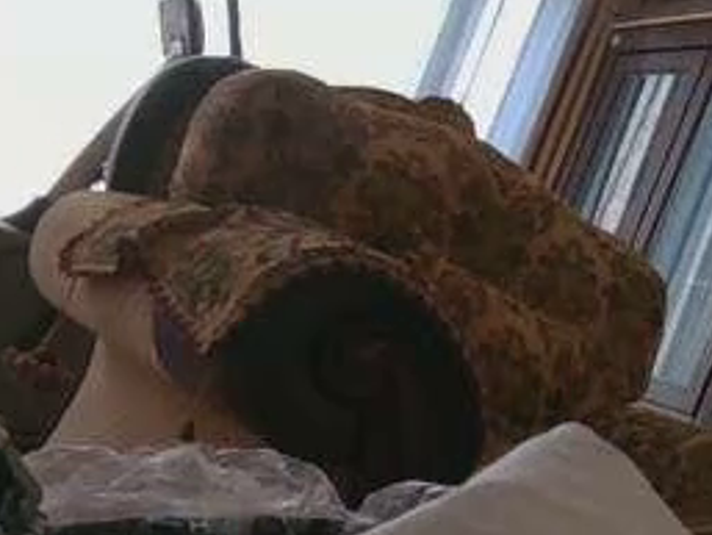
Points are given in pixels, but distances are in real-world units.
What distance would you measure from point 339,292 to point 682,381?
2.460 meters

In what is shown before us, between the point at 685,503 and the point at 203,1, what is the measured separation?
1.801 metres

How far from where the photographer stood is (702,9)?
3.703 metres

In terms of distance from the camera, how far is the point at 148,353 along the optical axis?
1.224 meters

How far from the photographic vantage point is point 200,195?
1595 millimetres

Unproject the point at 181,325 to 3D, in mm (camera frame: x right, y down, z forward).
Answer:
(-174, 59, 1073)

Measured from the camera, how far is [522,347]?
1.733 meters

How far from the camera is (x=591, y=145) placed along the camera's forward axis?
159.89 inches

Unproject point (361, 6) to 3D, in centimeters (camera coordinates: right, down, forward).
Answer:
(1.0, -87.1, 384.9)

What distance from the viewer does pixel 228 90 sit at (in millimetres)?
1653

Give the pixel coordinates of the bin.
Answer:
(137,528)

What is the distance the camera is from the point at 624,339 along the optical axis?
1989 millimetres

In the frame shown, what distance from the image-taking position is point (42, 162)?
331.3 cm
